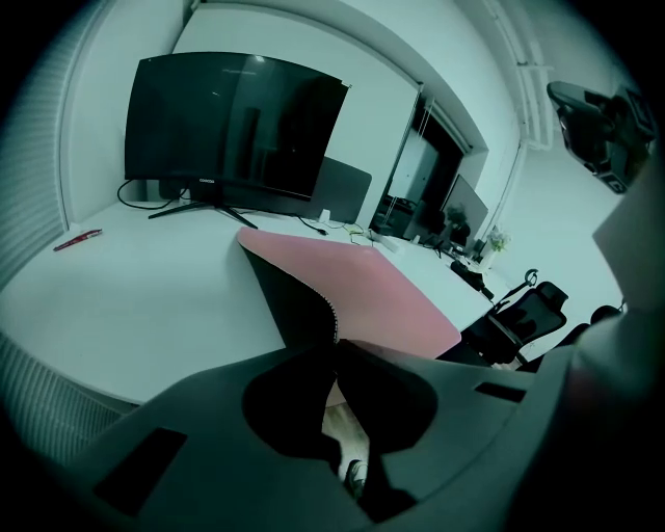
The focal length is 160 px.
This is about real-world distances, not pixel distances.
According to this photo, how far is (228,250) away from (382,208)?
3.662 feet

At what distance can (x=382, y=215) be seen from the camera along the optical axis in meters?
1.143

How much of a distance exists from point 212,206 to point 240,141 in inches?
10.66

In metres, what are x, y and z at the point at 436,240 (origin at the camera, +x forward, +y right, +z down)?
(1.037, 0.774, -0.183)

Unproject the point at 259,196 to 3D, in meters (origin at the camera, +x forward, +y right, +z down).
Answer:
(0.519, -0.271, -0.251)

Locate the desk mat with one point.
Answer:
[378,290]

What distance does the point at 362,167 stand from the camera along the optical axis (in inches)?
31.86

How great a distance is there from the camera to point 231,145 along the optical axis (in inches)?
12.38

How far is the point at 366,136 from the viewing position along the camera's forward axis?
708 millimetres

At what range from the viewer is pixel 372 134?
2.329 feet

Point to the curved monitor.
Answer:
(234, 125)

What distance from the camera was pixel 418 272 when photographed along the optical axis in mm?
532

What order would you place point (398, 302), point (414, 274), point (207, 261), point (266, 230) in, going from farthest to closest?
1. point (414, 274)
2. point (266, 230)
3. point (398, 302)
4. point (207, 261)

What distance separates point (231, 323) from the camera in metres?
0.179

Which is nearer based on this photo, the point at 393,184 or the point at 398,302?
the point at 398,302

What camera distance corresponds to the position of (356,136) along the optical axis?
2.276 ft

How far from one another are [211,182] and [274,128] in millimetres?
231

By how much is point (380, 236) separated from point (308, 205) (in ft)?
1.138

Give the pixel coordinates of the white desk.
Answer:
[136, 301]

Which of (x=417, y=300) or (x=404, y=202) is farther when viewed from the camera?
(x=404, y=202)
